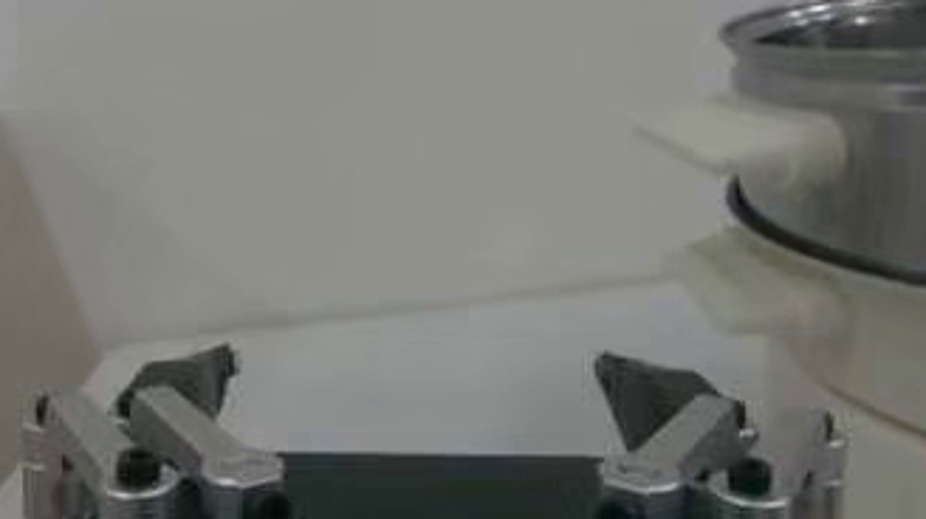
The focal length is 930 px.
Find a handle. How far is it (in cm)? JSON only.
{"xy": [738, 136], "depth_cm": 33.3}
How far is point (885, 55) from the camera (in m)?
0.295
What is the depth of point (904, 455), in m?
0.324
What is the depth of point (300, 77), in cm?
69.9
